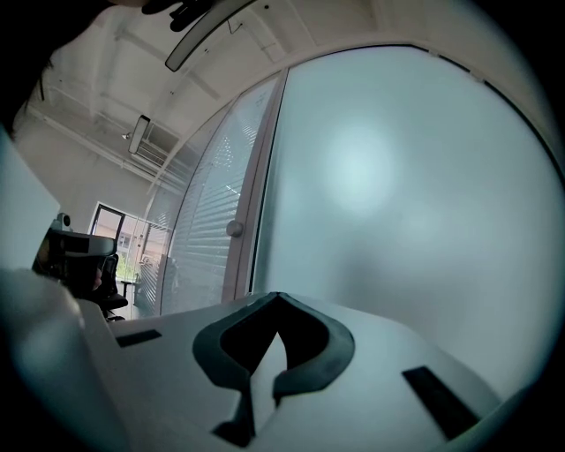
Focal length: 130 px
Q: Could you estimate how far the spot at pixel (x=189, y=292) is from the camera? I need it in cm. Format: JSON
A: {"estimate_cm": 30.0}
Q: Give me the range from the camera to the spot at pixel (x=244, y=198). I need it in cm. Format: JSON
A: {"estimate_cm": 26.5}
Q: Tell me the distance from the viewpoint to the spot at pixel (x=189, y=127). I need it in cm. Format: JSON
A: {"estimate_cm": 217.8}
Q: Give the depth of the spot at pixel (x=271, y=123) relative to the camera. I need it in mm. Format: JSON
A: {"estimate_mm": 334}
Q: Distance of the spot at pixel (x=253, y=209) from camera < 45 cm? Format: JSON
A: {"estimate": true}
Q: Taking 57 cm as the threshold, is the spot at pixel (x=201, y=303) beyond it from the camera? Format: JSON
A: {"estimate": false}
